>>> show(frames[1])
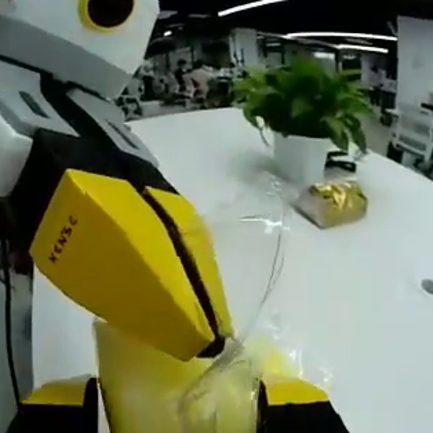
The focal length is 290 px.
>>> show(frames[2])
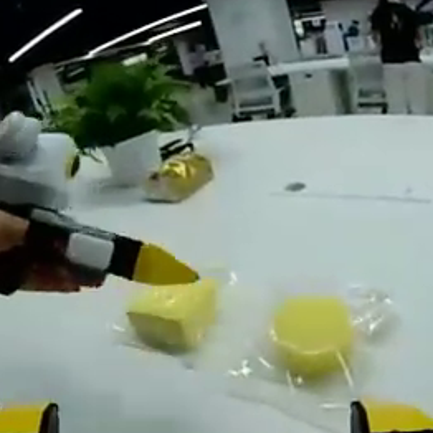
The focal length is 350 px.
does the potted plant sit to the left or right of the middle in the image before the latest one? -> Right
